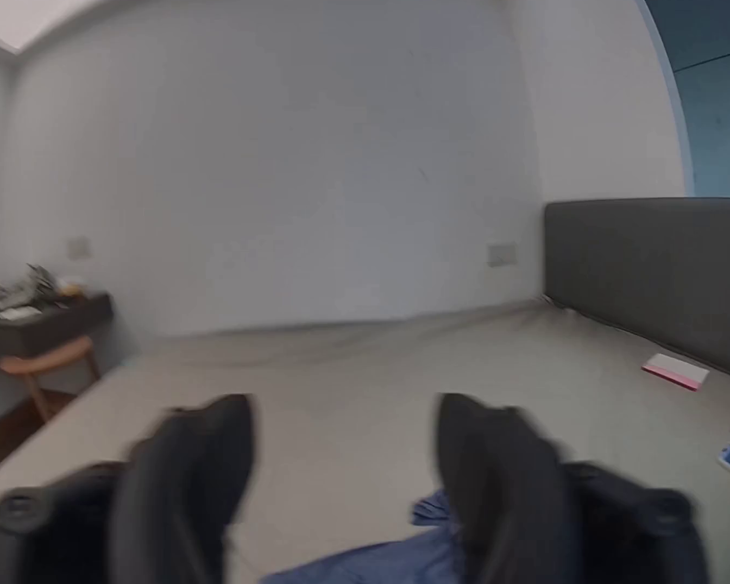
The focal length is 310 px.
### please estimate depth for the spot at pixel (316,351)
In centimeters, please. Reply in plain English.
Estimated at 113 cm.

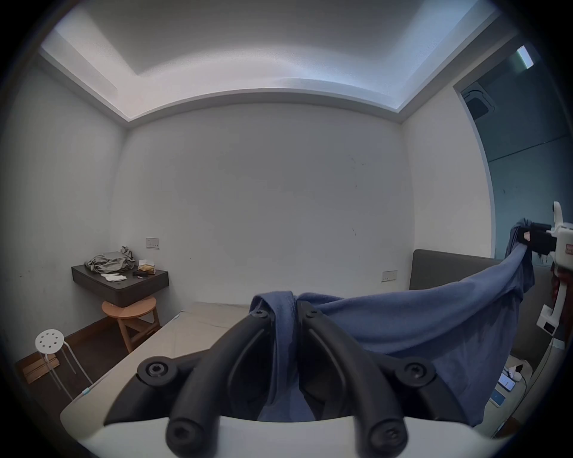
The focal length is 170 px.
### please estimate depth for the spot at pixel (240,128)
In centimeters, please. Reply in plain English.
Estimated at 131 cm.

